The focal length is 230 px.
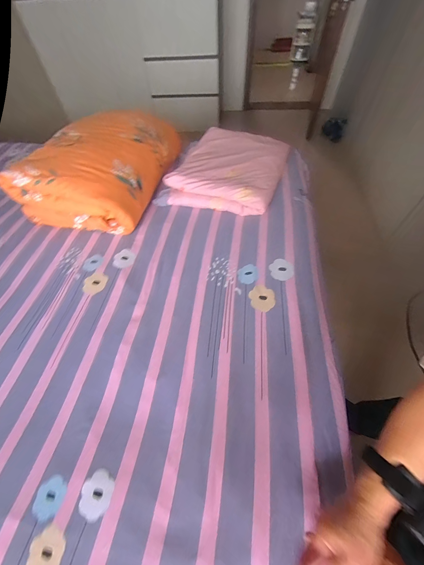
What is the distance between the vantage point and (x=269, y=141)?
1118 millimetres

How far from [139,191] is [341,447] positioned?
1010 millimetres

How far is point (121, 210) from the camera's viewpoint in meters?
0.857

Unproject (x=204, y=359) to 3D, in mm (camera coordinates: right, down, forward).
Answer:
(-21, 209, 613)

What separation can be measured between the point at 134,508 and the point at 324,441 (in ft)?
1.390

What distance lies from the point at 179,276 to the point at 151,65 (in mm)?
2362

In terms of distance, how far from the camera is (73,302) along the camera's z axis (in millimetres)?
841

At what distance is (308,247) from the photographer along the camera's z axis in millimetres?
881

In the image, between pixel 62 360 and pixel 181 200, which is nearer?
pixel 62 360

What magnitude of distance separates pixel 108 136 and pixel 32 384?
37.83 inches

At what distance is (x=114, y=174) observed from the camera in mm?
854

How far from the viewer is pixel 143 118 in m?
1.083

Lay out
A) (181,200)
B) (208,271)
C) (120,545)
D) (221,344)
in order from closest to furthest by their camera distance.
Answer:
(120,545) → (221,344) → (208,271) → (181,200)

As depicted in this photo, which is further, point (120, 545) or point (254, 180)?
point (254, 180)

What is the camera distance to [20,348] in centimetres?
79.0

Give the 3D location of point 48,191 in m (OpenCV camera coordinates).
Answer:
(-0.580, -0.324, 0.813)

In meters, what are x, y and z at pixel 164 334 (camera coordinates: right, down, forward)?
(-0.139, 0.152, 0.662)

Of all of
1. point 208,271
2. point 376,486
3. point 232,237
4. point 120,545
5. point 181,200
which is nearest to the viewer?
point 376,486

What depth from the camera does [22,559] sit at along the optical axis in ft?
1.369

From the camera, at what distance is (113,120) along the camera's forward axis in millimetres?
989

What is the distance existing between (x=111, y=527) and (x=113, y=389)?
0.833 ft

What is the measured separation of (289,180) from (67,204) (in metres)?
0.911

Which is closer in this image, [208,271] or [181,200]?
[208,271]
